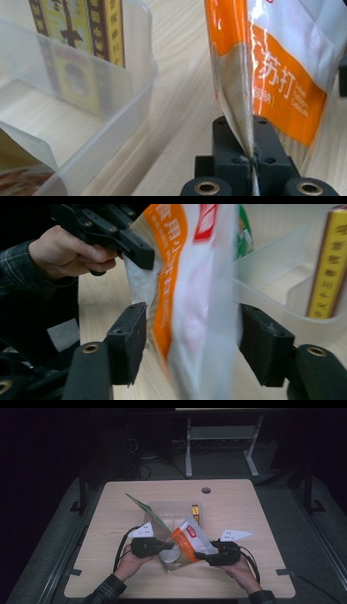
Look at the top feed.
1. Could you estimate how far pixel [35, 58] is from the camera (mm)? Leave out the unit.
257
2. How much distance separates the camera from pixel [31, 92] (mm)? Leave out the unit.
282
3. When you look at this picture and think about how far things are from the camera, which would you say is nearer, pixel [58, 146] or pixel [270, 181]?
pixel [270, 181]
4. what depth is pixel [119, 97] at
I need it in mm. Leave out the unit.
238
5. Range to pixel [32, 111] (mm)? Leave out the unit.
267
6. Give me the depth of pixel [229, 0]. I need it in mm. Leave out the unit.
88
